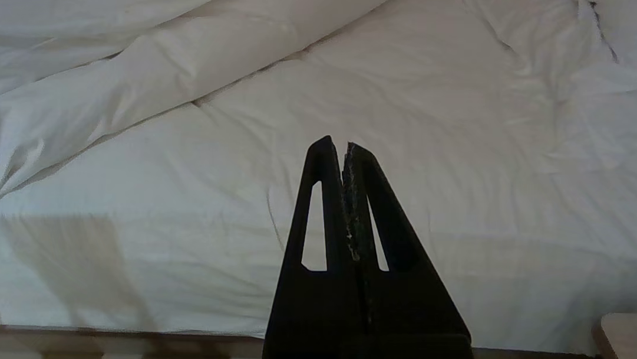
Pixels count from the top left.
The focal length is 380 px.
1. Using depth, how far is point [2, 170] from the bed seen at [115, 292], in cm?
18.2 cm
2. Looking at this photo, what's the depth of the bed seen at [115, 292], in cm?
45.0 cm
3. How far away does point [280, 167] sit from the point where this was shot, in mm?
435 mm
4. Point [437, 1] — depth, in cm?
77.0 cm
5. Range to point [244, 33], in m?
0.525 m
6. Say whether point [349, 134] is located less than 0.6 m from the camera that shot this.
yes
